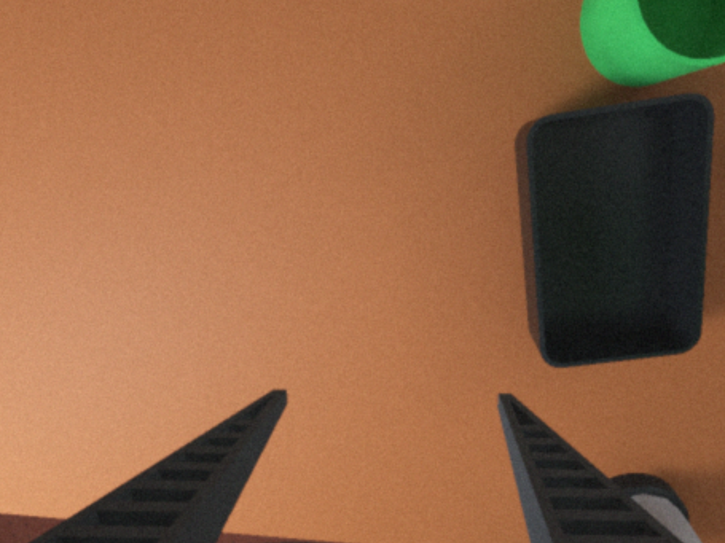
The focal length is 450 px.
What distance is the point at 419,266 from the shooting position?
33.9cm

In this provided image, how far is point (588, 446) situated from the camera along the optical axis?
353mm

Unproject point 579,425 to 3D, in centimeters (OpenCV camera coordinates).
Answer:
(18.7, 13.2, 34.9)

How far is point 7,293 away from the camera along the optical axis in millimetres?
401

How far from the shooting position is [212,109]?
1.102 ft

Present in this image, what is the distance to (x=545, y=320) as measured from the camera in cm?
32.9

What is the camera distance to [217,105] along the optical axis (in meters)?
0.335

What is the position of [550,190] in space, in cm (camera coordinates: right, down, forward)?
(13.6, -5.6, 30.6)

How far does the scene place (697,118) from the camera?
0.835ft

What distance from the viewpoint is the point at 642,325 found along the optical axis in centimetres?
31.7

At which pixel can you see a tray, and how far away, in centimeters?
(615, 228), 30.4 centimeters
